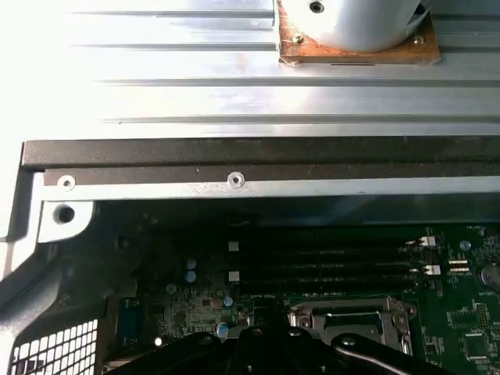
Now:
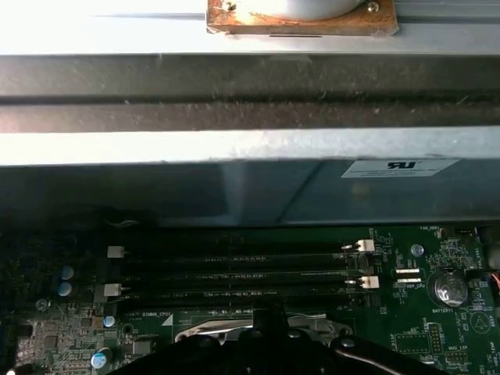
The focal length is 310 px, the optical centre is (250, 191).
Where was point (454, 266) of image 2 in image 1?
[496, 258]
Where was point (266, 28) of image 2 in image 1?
[329, 58]
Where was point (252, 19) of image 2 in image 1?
[318, 50]
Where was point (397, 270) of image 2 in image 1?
[449, 261]
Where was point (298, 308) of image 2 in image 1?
[374, 291]
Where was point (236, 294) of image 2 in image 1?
[323, 280]
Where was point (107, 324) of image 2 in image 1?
[227, 303]
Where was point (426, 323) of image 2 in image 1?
[474, 304]
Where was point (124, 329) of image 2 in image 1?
[236, 308]
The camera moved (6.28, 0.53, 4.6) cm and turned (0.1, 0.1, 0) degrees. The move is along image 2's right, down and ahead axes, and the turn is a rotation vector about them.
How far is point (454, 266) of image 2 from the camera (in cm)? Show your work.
Same point in image 1: (496, 258)
Lens distortion: small
Without the rotation = (496, 258) rotated by (-0.1, -0.1, 0) degrees = (495, 258)
Disparity in x = 495 - 454 = 41 px
Pixels from centre = 495 - 250 = 245 px
Depth = (focal length × move right - pixels from centre × move ahead) / disparity = (310 × 6.28 - 245 × 4.6) / 41 = (1946.8 - 1127) / 41 = 819.8 / 41 = 20.0 cm
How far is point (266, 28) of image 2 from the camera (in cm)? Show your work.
Same point in image 1: (329, 58)
Lens distortion: small
Without the rotation = (329, 58) rotated by (-0.1, -0.1, 0) degrees = (328, 59)
Disparity in x = 328 - 266 = 62 px
Pixels from centre = 328 - 250 = 78 px
Depth = (focal length × move right - pixels from centre × move ahead) / disparity = (310 × 6.28 - 78 × 4.6) / 62 = (1946.8 - 358.8) / 62 = 1588 / 62 = 25.6 cm
